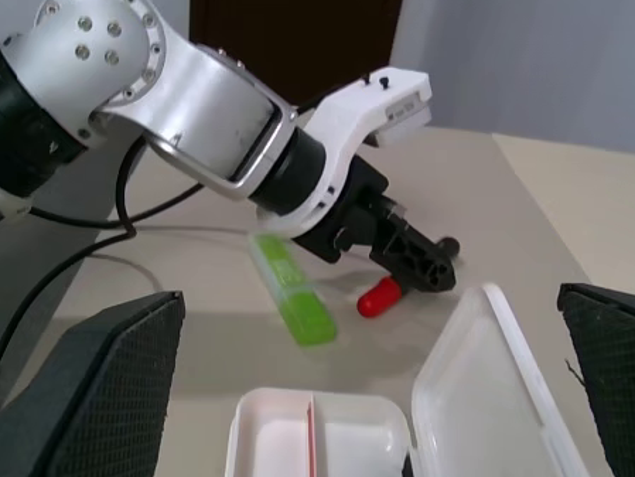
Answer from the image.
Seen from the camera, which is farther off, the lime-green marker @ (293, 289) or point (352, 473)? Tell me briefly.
the lime-green marker @ (293, 289)
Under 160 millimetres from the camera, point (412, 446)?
No.
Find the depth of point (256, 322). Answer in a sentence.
I'd say 367 millimetres.
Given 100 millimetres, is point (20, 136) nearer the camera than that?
No.
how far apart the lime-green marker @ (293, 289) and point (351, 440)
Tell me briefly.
Just about 118 millimetres.
